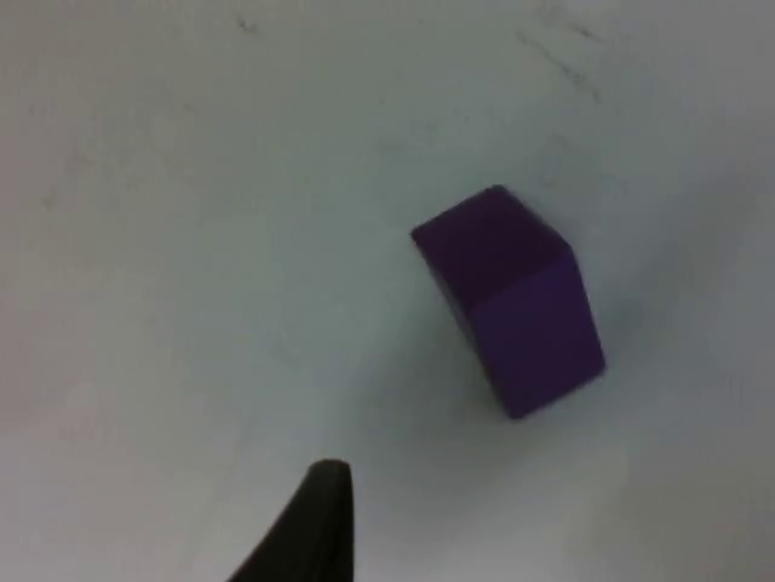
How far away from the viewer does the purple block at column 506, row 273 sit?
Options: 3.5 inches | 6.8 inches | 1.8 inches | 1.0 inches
6.8 inches
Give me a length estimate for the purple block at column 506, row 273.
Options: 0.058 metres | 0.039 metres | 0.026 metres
0.058 metres
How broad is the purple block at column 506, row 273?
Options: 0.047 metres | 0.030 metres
0.030 metres
